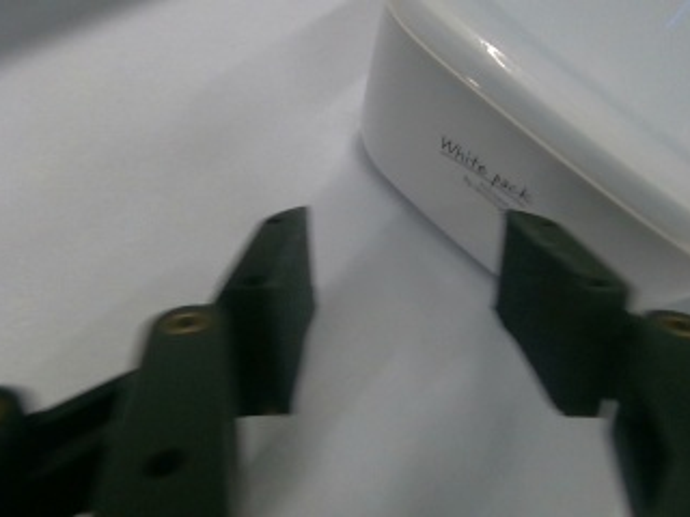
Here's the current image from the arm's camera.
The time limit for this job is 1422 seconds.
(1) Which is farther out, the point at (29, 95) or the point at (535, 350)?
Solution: point at (29, 95)
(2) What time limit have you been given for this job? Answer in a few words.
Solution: 1422 seconds
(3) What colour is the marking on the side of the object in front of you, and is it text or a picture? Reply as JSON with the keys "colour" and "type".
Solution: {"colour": "black", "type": "text"}
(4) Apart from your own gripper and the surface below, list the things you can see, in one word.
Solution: Container
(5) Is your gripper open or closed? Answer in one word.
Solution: Open
